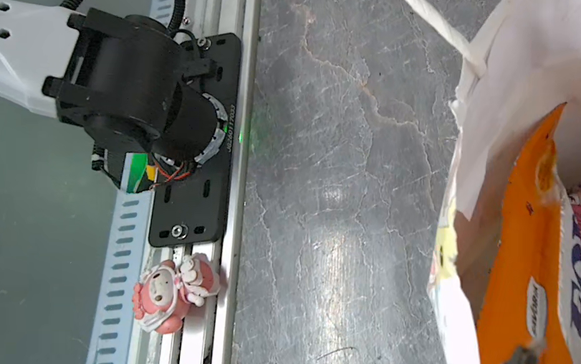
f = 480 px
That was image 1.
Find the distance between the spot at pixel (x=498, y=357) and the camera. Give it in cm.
13 cm
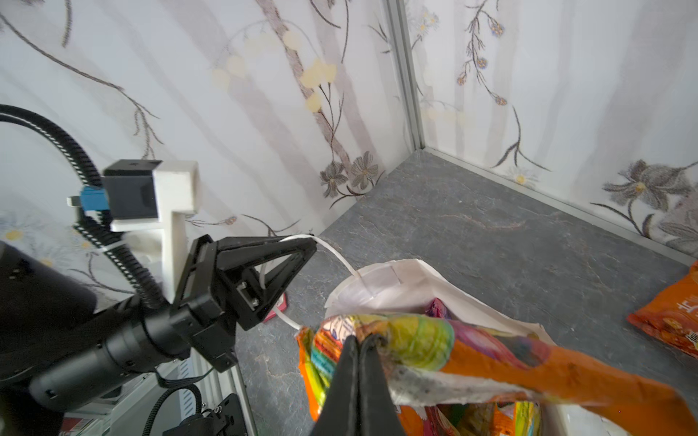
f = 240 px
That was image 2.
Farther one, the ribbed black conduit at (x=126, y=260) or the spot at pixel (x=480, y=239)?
the spot at pixel (x=480, y=239)
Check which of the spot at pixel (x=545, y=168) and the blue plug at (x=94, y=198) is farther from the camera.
the spot at pixel (x=545, y=168)
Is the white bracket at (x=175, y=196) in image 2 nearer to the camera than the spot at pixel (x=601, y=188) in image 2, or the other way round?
the white bracket at (x=175, y=196) in image 2
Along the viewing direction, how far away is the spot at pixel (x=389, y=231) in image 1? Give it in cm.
41 cm
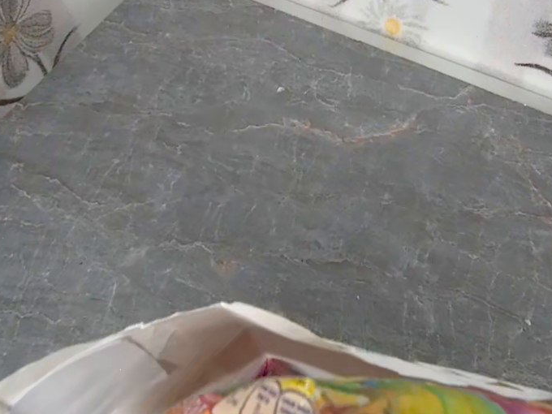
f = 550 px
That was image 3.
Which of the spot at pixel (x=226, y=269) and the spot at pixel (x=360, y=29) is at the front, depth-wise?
the spot at pixel (x=226, y=269)
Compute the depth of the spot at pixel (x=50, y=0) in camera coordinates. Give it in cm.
61 cm
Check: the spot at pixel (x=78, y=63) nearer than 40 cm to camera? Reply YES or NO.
NO
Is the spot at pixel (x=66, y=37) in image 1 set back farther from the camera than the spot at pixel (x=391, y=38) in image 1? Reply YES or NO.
NO
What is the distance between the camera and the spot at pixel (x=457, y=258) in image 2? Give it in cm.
52 cm
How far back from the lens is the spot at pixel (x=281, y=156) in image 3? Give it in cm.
51 cm
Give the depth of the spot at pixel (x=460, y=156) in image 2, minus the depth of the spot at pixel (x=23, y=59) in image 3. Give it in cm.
10 cm
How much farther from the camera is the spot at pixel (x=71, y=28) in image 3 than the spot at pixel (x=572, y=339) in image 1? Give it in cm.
49 cm
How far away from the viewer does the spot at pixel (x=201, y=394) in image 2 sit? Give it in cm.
48 cm
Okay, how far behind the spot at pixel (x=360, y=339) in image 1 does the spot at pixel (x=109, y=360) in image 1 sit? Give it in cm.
10 cm
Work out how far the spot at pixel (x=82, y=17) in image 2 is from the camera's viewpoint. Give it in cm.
33 cm
